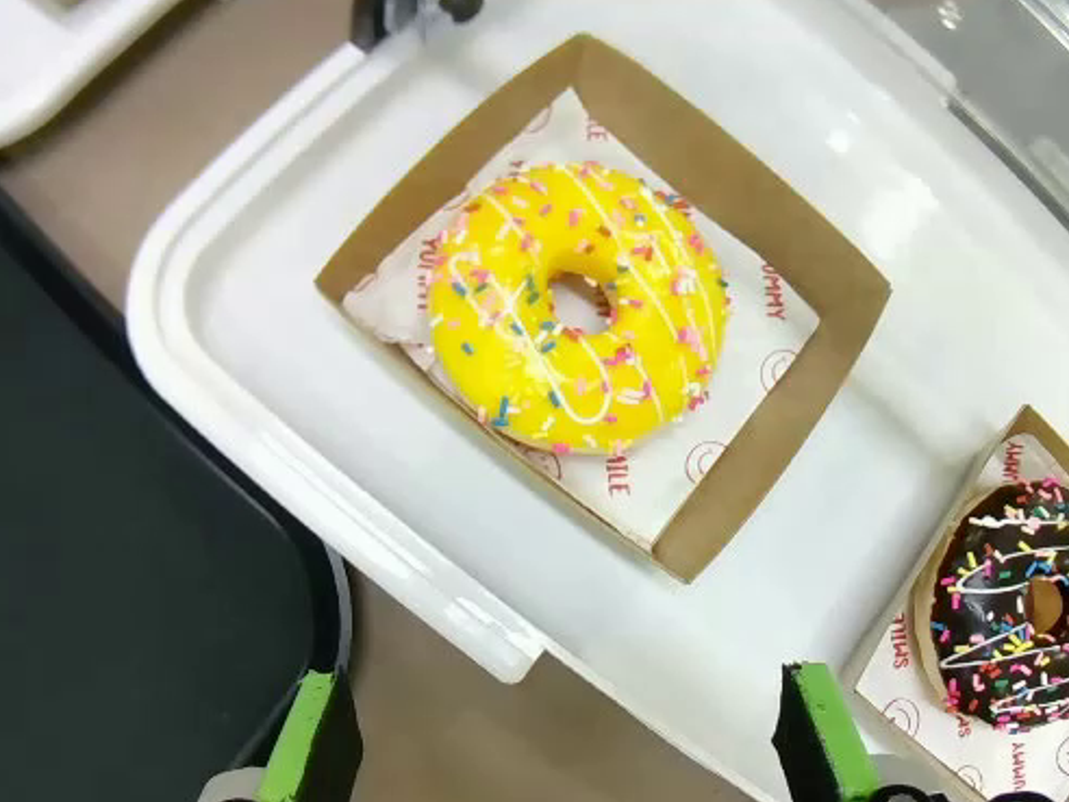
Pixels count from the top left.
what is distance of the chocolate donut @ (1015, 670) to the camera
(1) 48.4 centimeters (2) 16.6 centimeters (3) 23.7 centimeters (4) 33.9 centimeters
3
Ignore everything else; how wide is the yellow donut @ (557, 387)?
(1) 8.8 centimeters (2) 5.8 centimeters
1
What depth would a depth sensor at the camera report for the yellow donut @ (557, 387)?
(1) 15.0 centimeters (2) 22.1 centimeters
2
